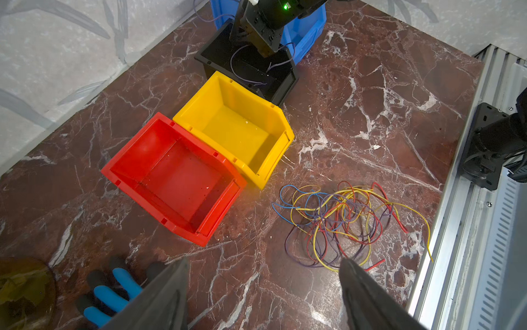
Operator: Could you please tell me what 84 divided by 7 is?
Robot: It is 12
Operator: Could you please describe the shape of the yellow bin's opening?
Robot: The yellow bin's opening is roughly rectangular.
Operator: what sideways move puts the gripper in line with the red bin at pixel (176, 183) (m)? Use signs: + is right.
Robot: -0.161
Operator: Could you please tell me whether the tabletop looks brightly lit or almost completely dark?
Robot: Fairly brightly lit
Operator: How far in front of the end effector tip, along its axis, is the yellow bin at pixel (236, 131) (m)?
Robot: 0.312
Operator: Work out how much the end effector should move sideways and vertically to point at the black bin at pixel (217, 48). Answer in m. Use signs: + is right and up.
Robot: (-0.094, 0.115)
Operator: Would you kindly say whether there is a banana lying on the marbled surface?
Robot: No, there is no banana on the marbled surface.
